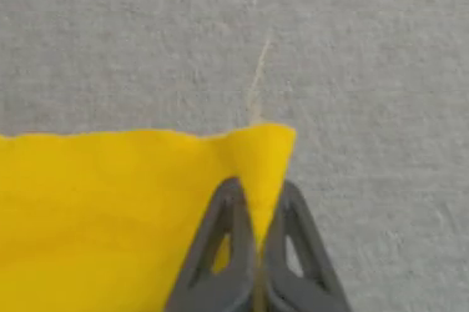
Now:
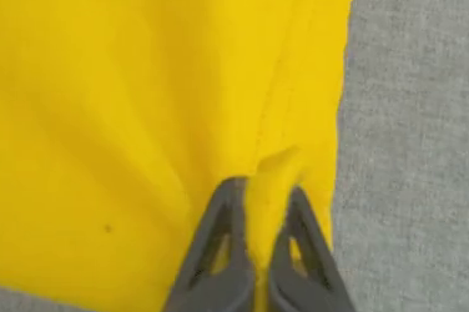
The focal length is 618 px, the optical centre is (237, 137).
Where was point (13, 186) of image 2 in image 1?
out of view
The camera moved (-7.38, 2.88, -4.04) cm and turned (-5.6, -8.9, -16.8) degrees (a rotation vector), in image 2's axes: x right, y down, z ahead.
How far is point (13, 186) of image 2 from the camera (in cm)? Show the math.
Match in image 1: out of view, so can't triangulate
Estimated depth ~ 14.6 cm
